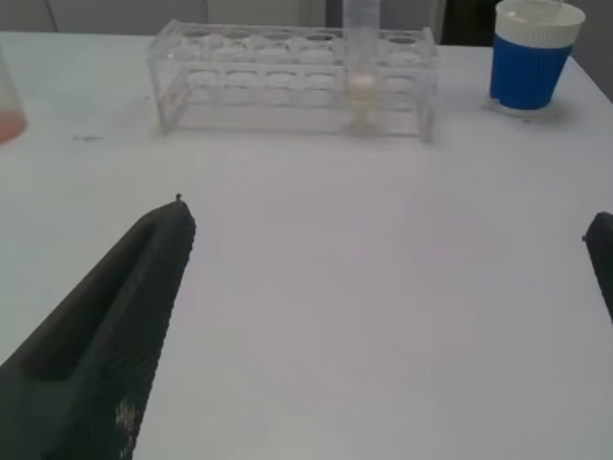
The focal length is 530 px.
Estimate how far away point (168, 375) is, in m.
0.27
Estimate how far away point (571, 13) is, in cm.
46.2
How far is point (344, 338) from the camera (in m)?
0.29
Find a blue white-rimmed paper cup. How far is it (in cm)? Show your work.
Location: (537, 21)
Opposite edges: (495, 33), (563, 62)
Size in pixels = sqrt((563 - 495)**2 + (62 - 33)**2) = 74 px
Real size ~ 6.7 cm
Distance from the camera = focal length * real size / size in pixels = 530 * 6.7 / 74 = 48.0 cm
